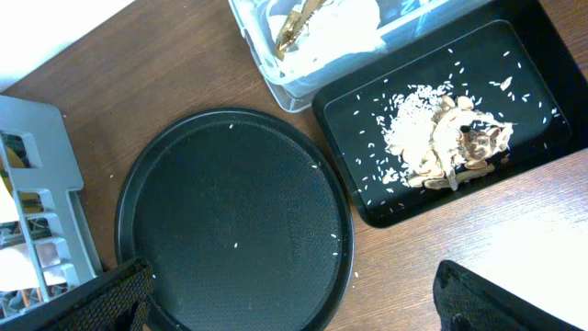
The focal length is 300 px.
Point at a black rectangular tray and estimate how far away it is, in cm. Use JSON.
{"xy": [507, 27], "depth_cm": 36.3}
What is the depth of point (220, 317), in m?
0.43
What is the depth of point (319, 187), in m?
0.40
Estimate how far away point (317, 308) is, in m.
0.40
